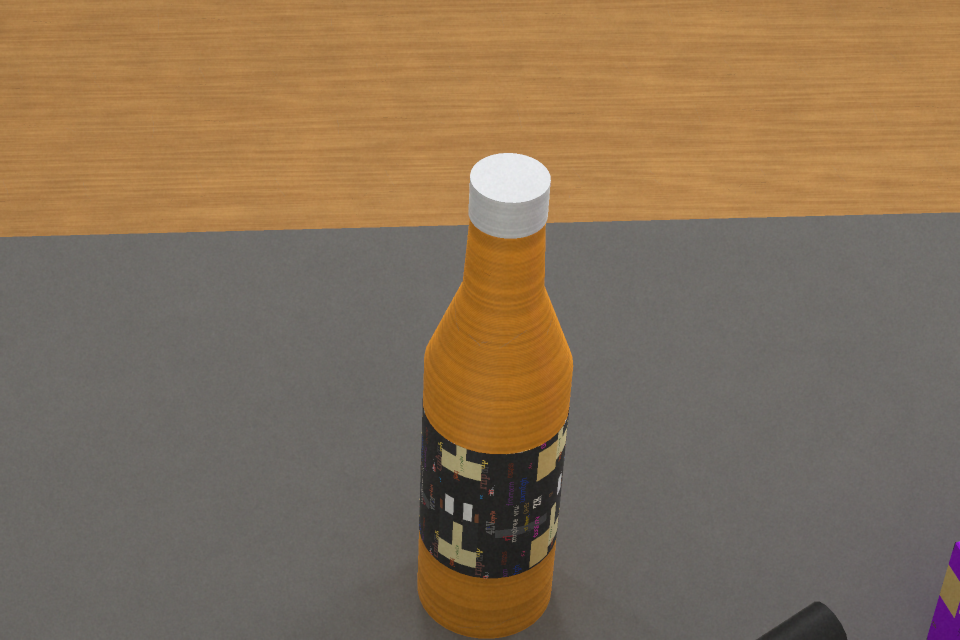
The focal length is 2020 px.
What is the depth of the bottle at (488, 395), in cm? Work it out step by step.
True size ≈ 5.9 cm
Edge pixels: (423, 393), (569, 398)
Size in the image = sqrt((569 - 423)^2 + (398 - 393)^2) = 146 px
Distance = focal length * true size / size in the image = 2020 * 5.9 / 146 = 81.6 cm
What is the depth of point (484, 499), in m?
0.82
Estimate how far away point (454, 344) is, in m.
0.79
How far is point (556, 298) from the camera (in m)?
1.05
